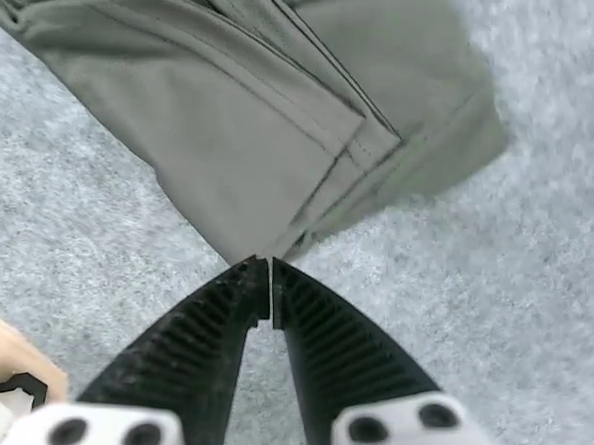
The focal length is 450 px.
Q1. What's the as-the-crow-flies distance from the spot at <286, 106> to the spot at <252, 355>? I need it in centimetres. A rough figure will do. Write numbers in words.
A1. Thirteen centimetres.

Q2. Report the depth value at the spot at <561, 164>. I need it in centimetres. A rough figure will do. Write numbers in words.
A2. Twenty centimetres.

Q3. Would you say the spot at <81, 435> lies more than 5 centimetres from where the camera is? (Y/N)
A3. Y.

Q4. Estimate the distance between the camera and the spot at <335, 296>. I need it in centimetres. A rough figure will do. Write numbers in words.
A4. Twelve centimetres.

